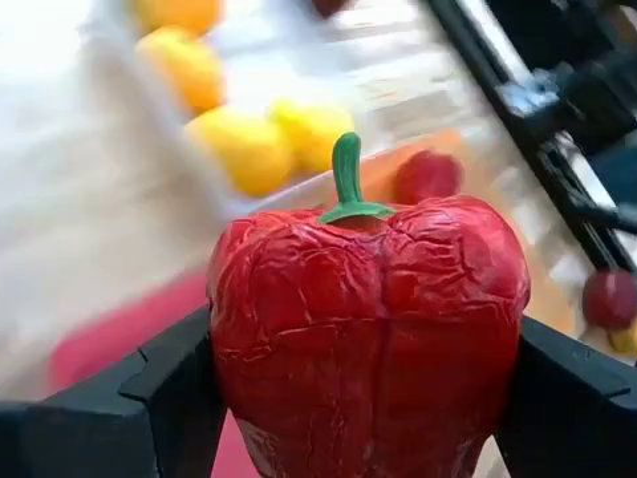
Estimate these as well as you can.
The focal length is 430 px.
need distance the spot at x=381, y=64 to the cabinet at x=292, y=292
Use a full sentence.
I don't see any cabinet in this image.

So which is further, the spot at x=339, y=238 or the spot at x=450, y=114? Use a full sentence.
Between the spot at x=339, y=238 and the spot at x=450, y=114, the one lying at greater depth is the spot at x=450, y=114.

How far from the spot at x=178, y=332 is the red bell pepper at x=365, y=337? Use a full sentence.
A straight line from the red bell pepper at x=365, y=337 to the spot at x=178, y=332 would be 3.6cm long.

